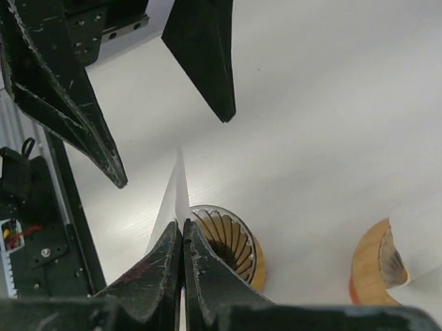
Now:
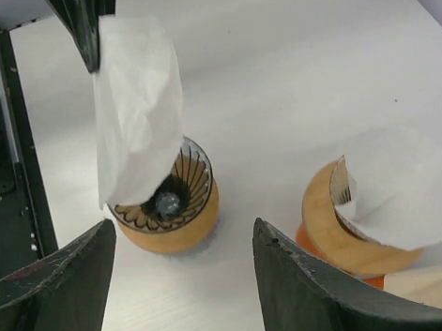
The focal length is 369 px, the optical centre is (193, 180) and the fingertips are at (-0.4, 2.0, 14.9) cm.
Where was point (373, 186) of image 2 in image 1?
[425, 250]
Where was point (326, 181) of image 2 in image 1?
[375, 244]
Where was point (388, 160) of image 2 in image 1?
[440, 225]
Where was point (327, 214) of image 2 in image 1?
[376, 282]
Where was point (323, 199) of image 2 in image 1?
[371, 264]
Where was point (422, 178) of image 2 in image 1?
out of view
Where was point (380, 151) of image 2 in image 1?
[430, 217]
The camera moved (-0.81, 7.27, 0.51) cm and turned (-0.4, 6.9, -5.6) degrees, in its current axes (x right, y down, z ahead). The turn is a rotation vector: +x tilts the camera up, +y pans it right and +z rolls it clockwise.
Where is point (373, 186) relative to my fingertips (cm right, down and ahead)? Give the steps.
Same point in image 1: (425, 250)
Lens distortion: small
With the camera's turn undone = (425, 250) rotated by (0.4, -6.9, 5.6) degrees = (360, 262)
Shift in y = 262 - 186 = 76 px
Pixels from centre = 262 - 180 = 82 px
Depth = (focal length * move down - pixels from centre * move ahead) / shift = (369 * 7.27 - 82 * 0.51) / 76 = (2682.63 - 41.82) / 76 = 2640.81 / 76 = 34.7 cm
Right of the camera ≈ 17.1 cm
Down from the camera ≈ 0.5 cm
From the fingertips = (right, down, depth) - fingertips = (17.1, 0.5, 34.7) - (-0.4, 2.0, 14.9) = (17.5, -1.5, 19.8) cm
Between the fingers? no
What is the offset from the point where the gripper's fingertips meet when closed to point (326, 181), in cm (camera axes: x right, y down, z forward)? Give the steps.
Same point in image 1: (375, 244)
Lens distortion: small
With the camera's turn undone = (375, 244) rotated by (0.4, -6.9, 5.6) degrees = (316, 253)
Shift in y = 253 - 181 = 72 px
Pixels from centre = 253 - 180 = 73 px
Depth = (focal length * move down - pixels from centre * move ahead) / shift = (369 * 7.27 - 73 * 0.51) / 72 = (2682.63 - 37.23) / 72 = 2645.4 / 72 = 36.7 cm
Right of the camera = (x - centre x) * depth / focal length = (326 - 193) * 36.7 / 369 = 13.2 cm
Down from the camera = (y - centre y) * depth / focal length = (181 - 180) * 36.7 / 369 = 0.1 cm
From the fingertips = (right, down, depth) - fingertips = (13.2, 0.1, 36.7) - (-0.4, 2.0, 14.9) = (13.6, -1.9, 21.8) cm
Between the fingers? no
